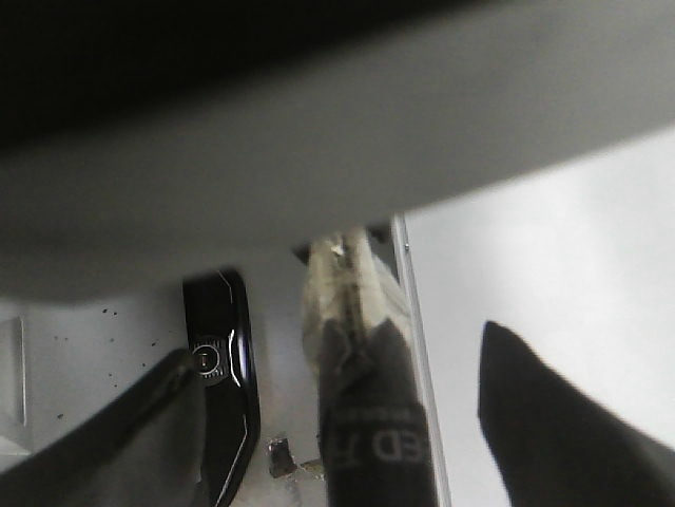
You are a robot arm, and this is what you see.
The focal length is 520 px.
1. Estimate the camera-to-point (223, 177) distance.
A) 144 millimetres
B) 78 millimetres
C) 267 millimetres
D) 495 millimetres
A
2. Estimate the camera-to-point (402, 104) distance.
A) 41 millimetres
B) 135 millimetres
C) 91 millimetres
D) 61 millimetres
B
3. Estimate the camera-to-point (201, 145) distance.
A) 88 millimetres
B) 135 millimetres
B
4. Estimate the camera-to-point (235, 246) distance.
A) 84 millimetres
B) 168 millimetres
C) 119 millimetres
B
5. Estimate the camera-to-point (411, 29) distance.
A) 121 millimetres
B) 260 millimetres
A
